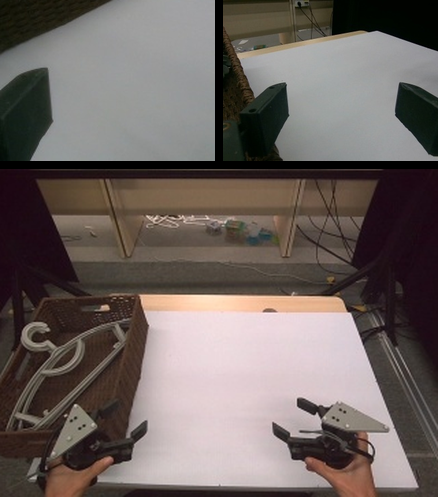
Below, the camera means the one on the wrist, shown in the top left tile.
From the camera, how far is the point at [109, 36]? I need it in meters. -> ~0.400 meters
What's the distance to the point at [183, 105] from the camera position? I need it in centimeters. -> ~26.1 centimeters
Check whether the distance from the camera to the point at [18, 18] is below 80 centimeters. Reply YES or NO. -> YES
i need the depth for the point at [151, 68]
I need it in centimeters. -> ~31.8 centimeters
